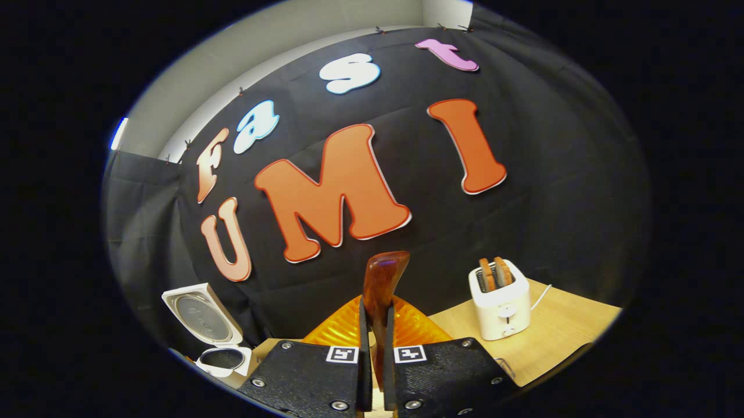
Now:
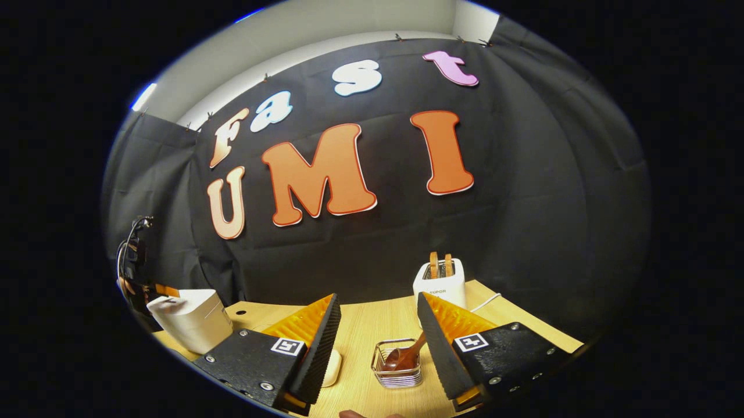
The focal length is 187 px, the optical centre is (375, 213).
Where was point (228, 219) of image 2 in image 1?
[231, 260]
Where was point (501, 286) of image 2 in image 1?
[545, 275]
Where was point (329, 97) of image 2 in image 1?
[323, 98]
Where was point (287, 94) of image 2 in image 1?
[269, 103]
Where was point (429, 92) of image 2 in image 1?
[435, 80]
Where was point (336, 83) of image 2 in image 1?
[327, 82]
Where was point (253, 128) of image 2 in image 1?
[237, 149]
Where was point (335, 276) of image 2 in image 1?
hidden
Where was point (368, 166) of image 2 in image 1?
[392, 173]
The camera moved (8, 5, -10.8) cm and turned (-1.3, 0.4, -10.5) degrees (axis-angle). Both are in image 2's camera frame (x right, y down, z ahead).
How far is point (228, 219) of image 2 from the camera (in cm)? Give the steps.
In image 1: (231, 260)
Lens distortion: too large to triangulate
Depth ≈ 60.7 cm
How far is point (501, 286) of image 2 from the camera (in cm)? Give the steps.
In image 1: (545, 275)
Lens distortion: too large to triangulate
Depth ≈ 54.7 cm
